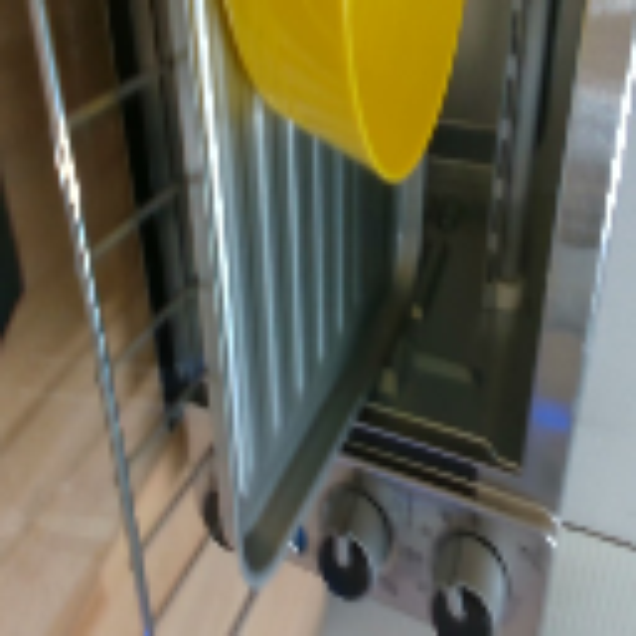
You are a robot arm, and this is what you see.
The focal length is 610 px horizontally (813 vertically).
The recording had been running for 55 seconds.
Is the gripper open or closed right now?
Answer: I can't tell, because no gripper fingers are clearly visible.
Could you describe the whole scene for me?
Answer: A silvery toaster oven with control knobs appears turned on its side in the view, with a ribbed metal tray and a wire rack extending out of it. A yellow round dish is at the top of the view, over the tray. A light wooden surface is on the left, and a pale surface is on the right.
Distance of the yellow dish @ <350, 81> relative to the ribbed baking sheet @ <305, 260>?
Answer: about 10.1 centimetres
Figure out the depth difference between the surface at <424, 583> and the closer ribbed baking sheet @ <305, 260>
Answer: about 6.5 centimetres
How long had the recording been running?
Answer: 55 seconds
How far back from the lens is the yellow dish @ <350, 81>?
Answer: about 16.1 centimetres
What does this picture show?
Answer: It shows an open toaster oven seen sideways, with a ribbed metal tray sticking out and a yellow round dish near the top of the view.
